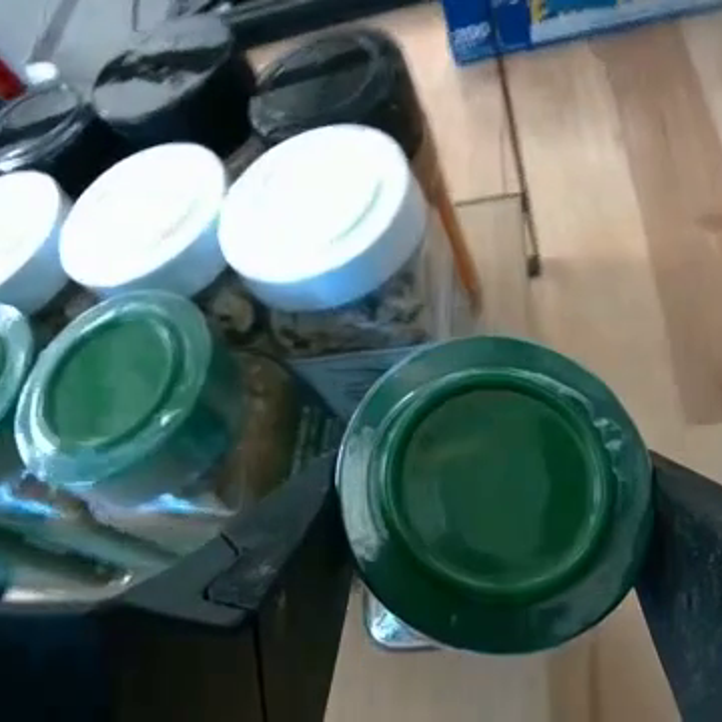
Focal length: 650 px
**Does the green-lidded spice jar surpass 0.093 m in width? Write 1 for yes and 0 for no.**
0

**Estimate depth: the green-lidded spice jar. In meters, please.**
0.085 m.

